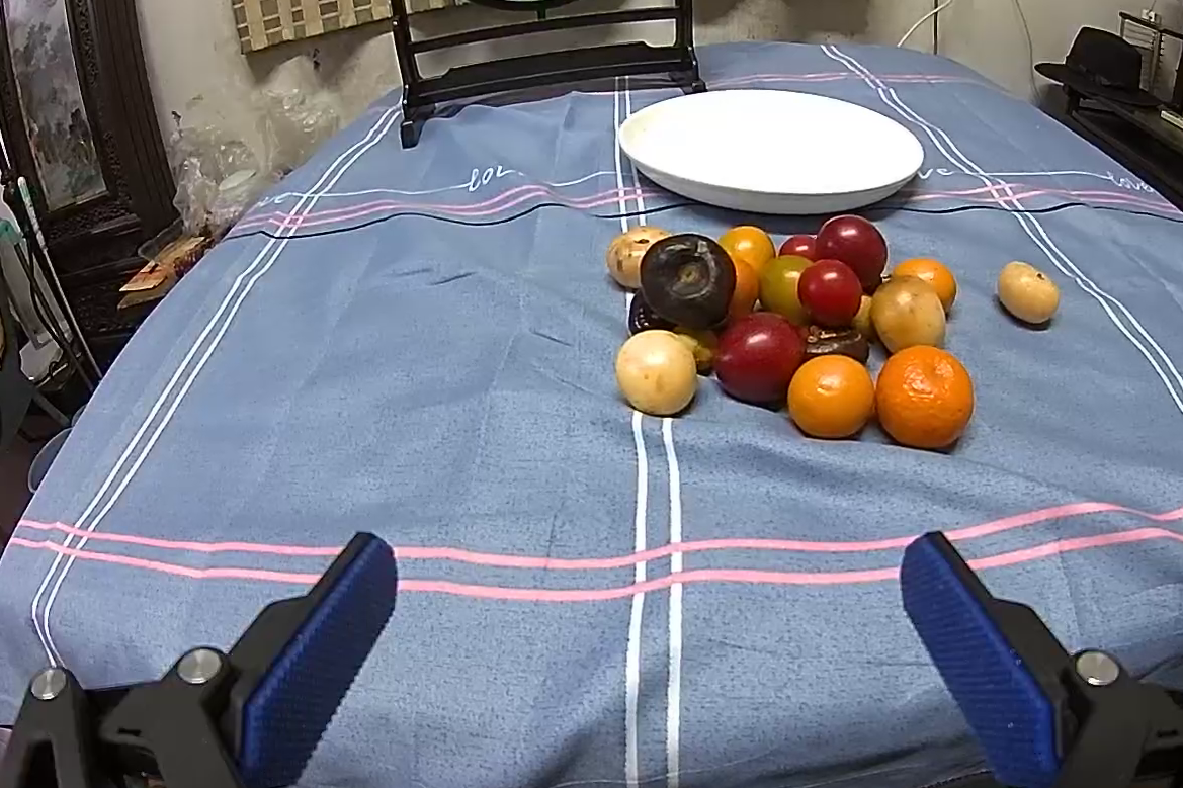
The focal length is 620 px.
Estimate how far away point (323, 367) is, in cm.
33.2
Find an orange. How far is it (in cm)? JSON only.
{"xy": [924, 389], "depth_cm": 24.5}
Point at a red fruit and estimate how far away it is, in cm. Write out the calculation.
Location: (760, 349)
Opposite edges: (751, 402), (769, 314)
Size in pixels = sqrt((769 - 751)^2 + (402 - 314)^2) = 90 px
Real size ≈ 4.1 cm
Depth = focal length * real size / size in pixels = 620 * 4.1 / 90 = 28.2 cm
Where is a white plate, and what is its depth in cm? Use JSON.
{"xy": [760, 153], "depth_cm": 52.2}
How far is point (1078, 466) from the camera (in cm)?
22.7
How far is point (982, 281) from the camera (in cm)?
35.7
